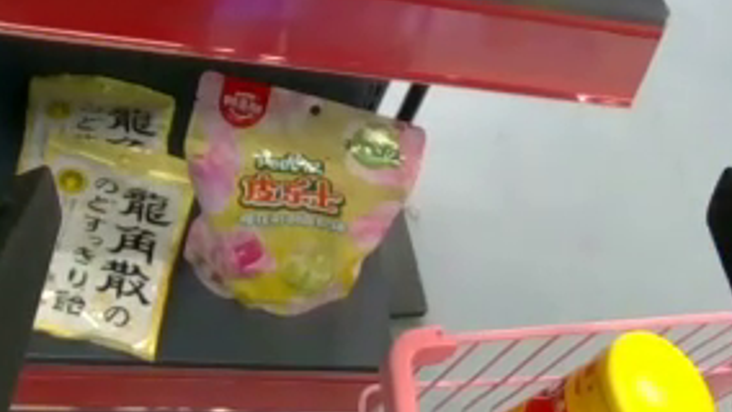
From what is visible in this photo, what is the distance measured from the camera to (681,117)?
1926 millimetres

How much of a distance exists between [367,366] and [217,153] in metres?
0.23

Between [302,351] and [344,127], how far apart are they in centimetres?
20.8

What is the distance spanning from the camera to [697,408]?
42.6 centimetres

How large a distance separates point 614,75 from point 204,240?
1.250 feet

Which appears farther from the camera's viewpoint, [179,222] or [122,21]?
[179,222]

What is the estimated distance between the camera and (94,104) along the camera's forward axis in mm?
775

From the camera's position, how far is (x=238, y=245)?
0.67 m

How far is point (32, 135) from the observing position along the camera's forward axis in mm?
737

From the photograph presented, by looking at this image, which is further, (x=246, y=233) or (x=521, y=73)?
(x=246, y=233)

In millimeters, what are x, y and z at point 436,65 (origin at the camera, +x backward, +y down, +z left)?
(-398, -65, -33)

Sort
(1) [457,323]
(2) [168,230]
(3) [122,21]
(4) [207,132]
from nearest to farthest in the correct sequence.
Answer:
(3) [122,21], (4) [207,132], (2) [168,230], (1) [457,323]

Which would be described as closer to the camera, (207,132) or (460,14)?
(460,14)

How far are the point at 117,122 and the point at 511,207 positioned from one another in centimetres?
99.8

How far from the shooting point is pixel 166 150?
0.77m

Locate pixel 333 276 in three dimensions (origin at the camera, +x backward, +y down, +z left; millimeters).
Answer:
(-709, 61, 28)

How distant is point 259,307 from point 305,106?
0.20m

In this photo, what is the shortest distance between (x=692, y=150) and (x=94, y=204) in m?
1.50

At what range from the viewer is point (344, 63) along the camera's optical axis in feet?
1.27

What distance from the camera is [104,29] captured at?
1.155 ft

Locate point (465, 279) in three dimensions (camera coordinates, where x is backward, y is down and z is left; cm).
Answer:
(-150.6, 13.3, -17.4)

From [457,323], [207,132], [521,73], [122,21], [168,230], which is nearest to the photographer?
[122,21]

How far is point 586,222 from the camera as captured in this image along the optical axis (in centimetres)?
166.3
